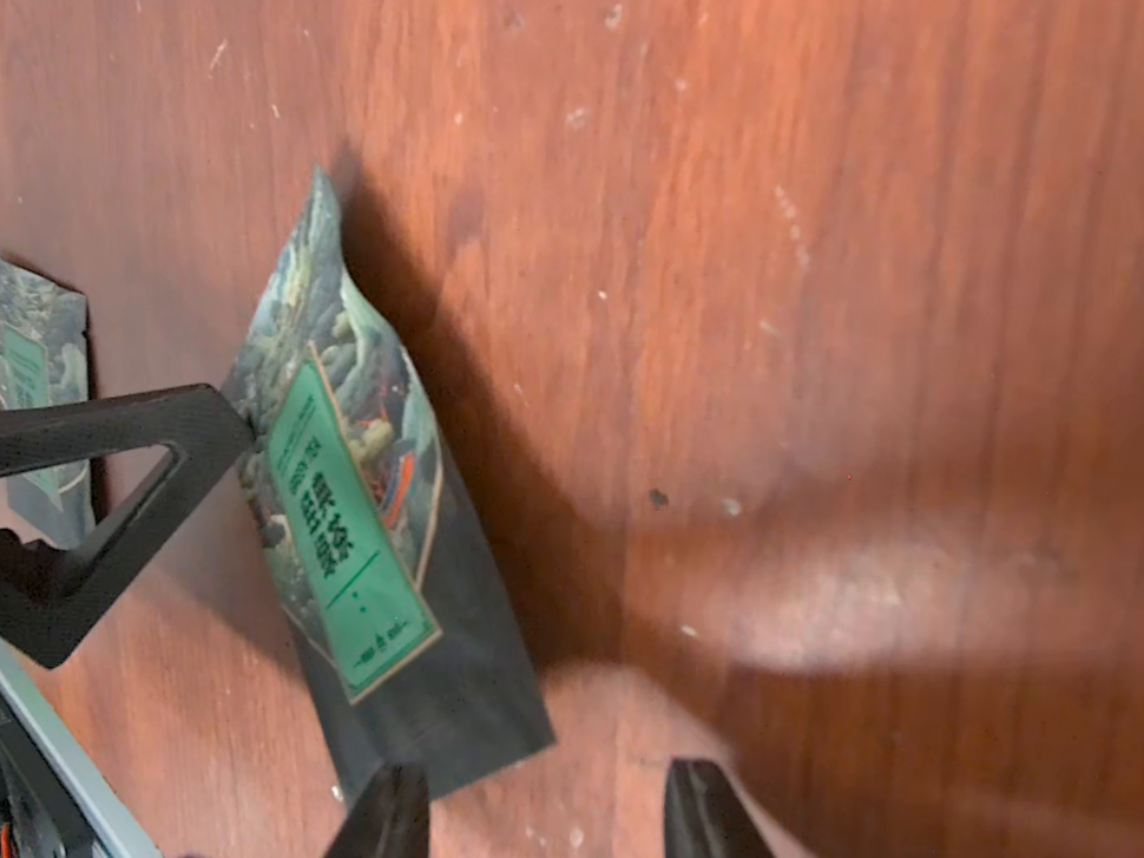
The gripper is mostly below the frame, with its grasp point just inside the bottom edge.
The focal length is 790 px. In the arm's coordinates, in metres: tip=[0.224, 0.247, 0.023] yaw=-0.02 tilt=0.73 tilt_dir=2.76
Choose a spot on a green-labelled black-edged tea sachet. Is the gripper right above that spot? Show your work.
Green-labelled black-edged tea sachet: pixel (380, 558)
Spot straight below the gripper: (643, 732)
Offset right in the image ≈ -0.045 m
Offset up in the image ≈ 0.013 m
Image right, in the arm's axes = (cos(yaw), sin(yaw)) = (cos(-0.02), sin(-0.02)) = (1.000, -0.020)
Image up, in the arm's axes = (-sin(yaw), cos(yaw)) = (0.020, 1.000)
Move = offset right * image right + offset up * image up = -0.045 * (1.000, -0.020) + 0.013 * (0.020, 1.000) = (-0.045, 0.014) m
Goal = tip + move = (0.224, 0.247) + (-0.045, 0.014) = (0.179, 0.261) m
Distance to move = sqrt((-0.045)^2 + 0.014^2) = 0.047 m
Lined up (within 0.02 m)? 0.047 >= 0.02, so no
